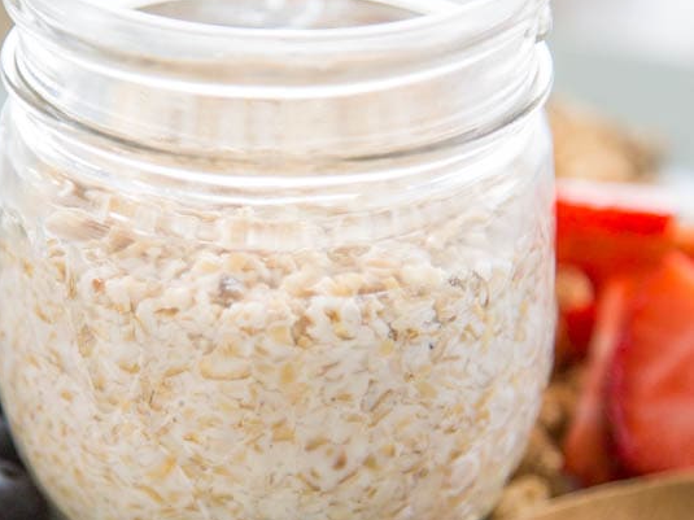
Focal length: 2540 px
Q: Would you say the glass jar near (275, 215) sits under 50 centimetres away from the camera?
A: Yes.
Q: Would you say the sliced strawberry near (594, 392) sits under 50 centimetres away from the camera?
A: Yes.
Q: Would you say the glass jar lip near (253, 40) sits under 70 centimetres away from the camera?
A: Yes.
Q: Would you say the spot at (122, 486) sits under 20 centimetres away from the camera?
A: No.
Q: Would you say the spot at (261, 515) sits under 50 centimetres away from the camera?
A: Yes.
Q: Would you say the spot at (205, 267) sits under 20 centimetres away from the camera?
A: No.
Q: How far does the sliced strawberry near (594, 392) sit from the glass jar near (275, 215)? Roughly is fine. Write numbers in words.
A: Ten centimetres.
Q: I need to know if the spot at (579, 371) is closer than 18 centimetres to the camera.
A: No.
